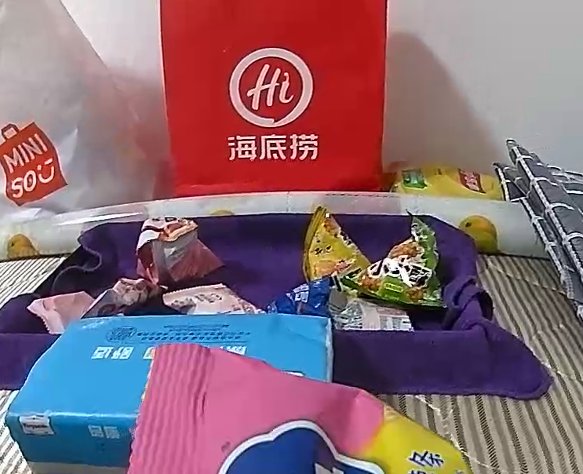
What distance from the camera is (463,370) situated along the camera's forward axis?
0.867 ft

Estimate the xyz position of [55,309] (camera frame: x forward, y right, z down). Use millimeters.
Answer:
(310, -166, 40)

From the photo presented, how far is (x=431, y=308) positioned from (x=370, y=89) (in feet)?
0.818

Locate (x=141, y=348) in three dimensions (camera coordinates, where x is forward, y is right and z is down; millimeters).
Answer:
(224, -74, 50)

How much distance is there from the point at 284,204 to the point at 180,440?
1.295 feet

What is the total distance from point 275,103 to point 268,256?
162mm

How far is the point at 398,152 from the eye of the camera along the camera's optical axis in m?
0.613

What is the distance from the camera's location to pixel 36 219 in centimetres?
51.5

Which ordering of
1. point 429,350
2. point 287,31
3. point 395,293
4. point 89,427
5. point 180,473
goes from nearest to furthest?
point 180,473, point 89,427, point 429,350, point 395,293, point 287,31

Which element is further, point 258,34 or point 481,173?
point 481,173

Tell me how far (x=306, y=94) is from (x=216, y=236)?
0.549ft

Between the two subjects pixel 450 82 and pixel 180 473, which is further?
pixel 450 82

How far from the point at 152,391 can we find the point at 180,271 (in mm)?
296

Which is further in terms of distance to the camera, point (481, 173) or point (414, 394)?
point (481, 173)

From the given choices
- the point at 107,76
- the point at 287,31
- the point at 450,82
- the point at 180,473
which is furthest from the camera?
the point at 450,82

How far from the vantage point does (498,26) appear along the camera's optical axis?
0.536 m

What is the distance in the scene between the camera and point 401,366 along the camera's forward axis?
0.876 feet

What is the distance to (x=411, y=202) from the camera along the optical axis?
0.463 m

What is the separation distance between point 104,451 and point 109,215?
0.338 metres

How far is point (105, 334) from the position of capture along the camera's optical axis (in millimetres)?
238

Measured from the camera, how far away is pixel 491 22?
1.759ft

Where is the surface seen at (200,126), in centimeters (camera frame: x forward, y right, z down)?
(51.1, -9.8, -12.3)

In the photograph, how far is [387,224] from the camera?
1.473 feet
